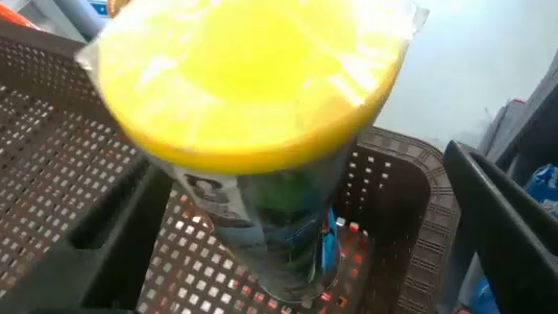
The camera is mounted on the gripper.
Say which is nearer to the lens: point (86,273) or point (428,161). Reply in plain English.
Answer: Point (86,273) and point (428,161) differ in depth, and the closer of them is point (86,273).
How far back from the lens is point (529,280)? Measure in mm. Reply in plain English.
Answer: The depth of point (529,280) is 80 millimetres.
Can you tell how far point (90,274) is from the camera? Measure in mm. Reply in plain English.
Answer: From the viewpoint of this photo, point (90,274) is 73 millimetres away.
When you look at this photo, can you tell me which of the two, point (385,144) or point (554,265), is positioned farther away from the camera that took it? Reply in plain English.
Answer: Between point (385,144) and point (554,265), the more distant from the lens is point (385,144).
